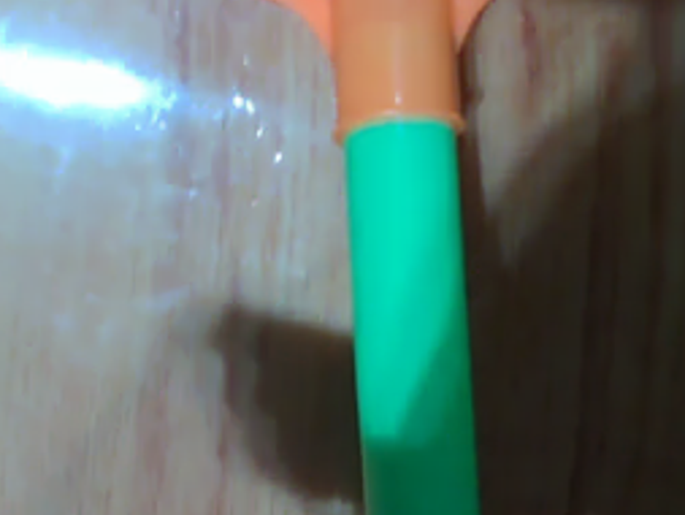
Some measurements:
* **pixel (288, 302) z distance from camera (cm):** 26.3
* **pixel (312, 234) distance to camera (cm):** 26.0
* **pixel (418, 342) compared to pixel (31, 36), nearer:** pixel (418, 342)
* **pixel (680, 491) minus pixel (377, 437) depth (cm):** 9.3
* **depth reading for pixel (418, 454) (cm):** 18.0
